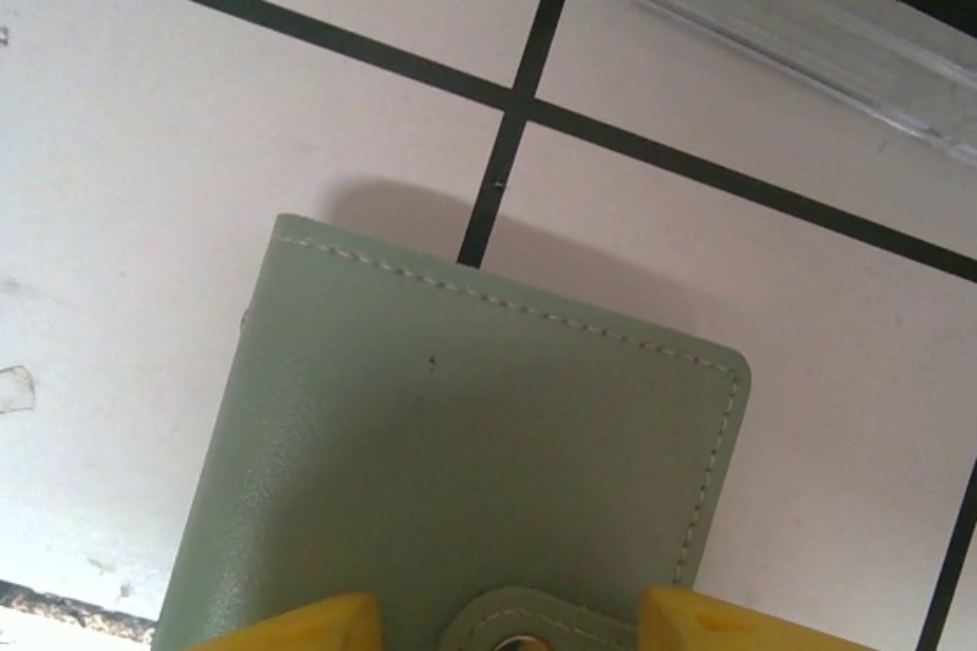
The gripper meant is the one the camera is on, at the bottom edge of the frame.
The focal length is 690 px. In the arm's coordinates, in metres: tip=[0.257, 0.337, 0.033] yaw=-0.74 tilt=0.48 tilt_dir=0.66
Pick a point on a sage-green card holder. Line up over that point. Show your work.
Sage-green card holder: pixel (445, 436)
Spot straight below the gripper: (508, 629)
Offset right in the image ≈ -0.008 m
Offset up in the image ≈ 0.027 m
Image right, in the arm's axes = (cos(yaw), sin(yaw)) = (cos(-0.74), sin(-0.74)) = (0.738, -0.674)
Image up, in the arm's axes = (-sin(yaw), cos(yaw)) = (0.674, 0.738)
Move = offset right × image right + offset up × image up = -0.008 × (0.738, -0.674) + 0.027 × (0.674, 0.738) = (0.012, 0.025) m
Target = tip + move = (0.257, 0.337) + (0.012, 0.025) = (0.269, 0.362) m
Distance to move = √(0.012² + 0.025²) = 0.028 m
Lined up before the move (within 0.02 m)? 0.028 ≥ 0.02, so no
